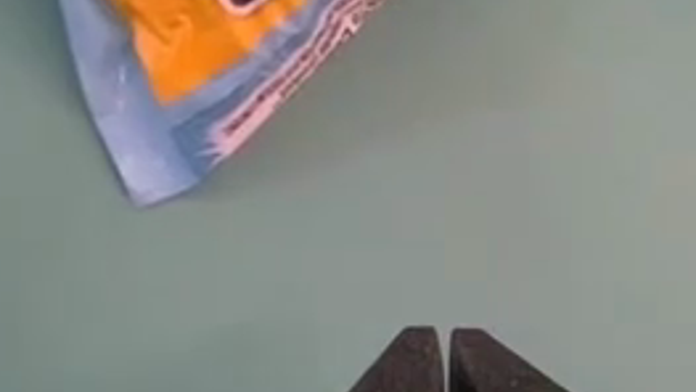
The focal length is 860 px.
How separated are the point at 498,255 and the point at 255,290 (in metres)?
0.053

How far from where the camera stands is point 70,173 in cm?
15.0

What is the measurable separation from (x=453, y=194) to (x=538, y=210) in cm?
2.1

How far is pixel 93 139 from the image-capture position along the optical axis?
15.2 cm

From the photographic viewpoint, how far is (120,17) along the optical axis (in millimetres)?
146

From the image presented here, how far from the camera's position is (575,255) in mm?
185

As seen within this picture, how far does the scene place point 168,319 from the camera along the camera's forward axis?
0.151m

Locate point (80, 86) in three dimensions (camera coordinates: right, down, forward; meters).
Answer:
(-0.047, -0.019, 0.153)

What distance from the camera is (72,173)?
150mm

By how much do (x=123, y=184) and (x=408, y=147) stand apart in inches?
2.26

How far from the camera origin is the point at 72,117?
15.2cm

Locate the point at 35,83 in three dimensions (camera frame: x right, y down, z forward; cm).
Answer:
(-5.4, -1.9, 15.0)

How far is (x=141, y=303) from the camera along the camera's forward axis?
0.492 feet

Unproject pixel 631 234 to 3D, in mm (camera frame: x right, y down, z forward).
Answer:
(64, 9, 192)

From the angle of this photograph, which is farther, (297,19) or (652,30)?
(652,30)

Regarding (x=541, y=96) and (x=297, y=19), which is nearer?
(x=297, y=19)

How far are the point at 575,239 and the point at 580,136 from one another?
0.024 metres

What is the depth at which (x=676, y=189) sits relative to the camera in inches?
7.84

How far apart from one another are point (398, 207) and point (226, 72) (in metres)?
0.045

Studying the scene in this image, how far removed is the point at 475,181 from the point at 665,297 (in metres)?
0.054
